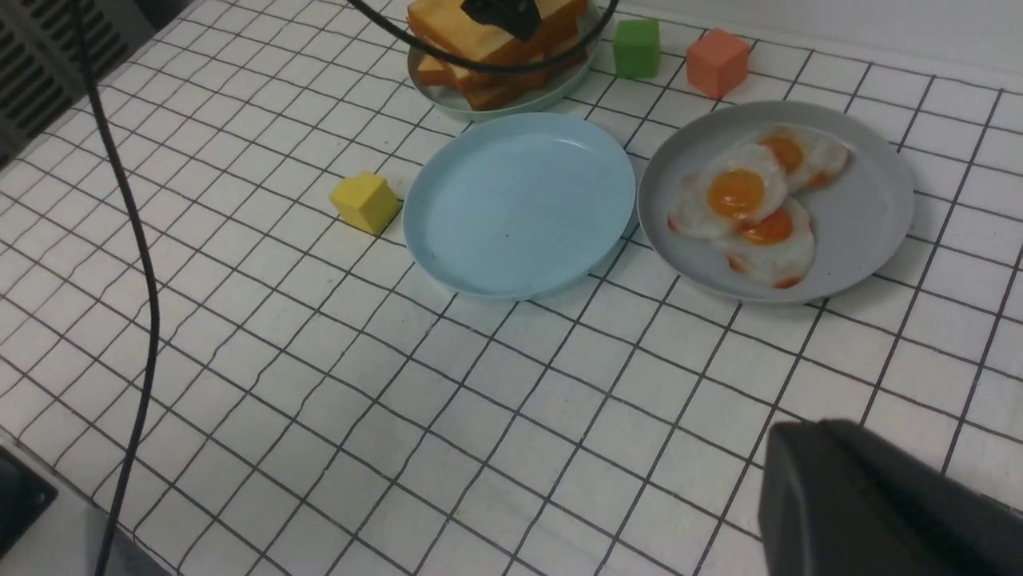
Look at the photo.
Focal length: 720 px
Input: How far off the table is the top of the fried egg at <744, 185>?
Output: 2.9 cm
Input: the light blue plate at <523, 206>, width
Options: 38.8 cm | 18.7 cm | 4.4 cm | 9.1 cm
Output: 18.7 cm
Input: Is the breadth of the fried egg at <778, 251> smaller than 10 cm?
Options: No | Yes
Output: Yes
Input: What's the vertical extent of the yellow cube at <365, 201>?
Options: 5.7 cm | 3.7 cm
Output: 3.7 cm
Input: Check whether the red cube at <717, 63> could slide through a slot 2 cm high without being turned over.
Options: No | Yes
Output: No
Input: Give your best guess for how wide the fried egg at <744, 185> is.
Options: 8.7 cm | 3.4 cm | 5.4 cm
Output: 8.7 cm
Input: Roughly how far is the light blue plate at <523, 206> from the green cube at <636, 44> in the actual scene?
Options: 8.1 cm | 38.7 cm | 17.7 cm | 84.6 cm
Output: 17.7 cm
